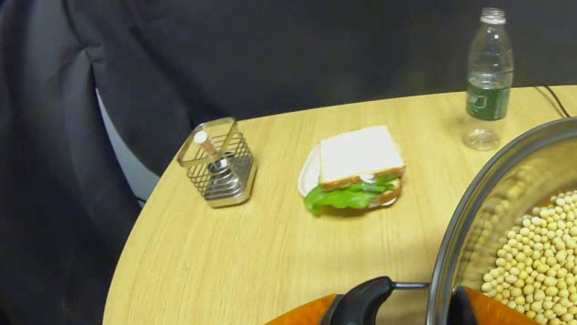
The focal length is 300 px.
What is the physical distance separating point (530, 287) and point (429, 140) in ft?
1.054

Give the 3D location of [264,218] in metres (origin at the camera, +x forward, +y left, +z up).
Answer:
(0.386, 0.035, -0.083)

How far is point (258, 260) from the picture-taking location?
1.092ft

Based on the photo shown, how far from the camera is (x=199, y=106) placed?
2.344 ft

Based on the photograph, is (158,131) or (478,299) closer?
(478,299)

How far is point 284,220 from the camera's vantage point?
0.372 meters

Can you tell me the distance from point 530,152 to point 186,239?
41.9 cm

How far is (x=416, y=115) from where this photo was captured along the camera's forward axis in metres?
0.474

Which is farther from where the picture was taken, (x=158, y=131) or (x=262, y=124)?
(x=158, y=131)

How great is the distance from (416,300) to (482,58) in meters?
0.317

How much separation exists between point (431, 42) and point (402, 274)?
465 mm

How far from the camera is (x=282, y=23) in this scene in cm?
50.2

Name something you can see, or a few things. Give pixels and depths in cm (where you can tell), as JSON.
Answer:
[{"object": "steel pot", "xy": [513, 190], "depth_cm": 14.4}, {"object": "wire basket", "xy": [220, 162]}, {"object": "water bottle", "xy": [487, 81]}, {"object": "plate", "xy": [309, 174], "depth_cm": 41.8}]

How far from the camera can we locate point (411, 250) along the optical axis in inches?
10.88

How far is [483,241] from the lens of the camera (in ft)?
0.483

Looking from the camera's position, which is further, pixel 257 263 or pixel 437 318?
pixel 257 263

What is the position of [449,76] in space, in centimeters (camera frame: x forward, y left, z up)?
(49.4, -31.4, 20.2)

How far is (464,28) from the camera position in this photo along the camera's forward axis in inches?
16.25
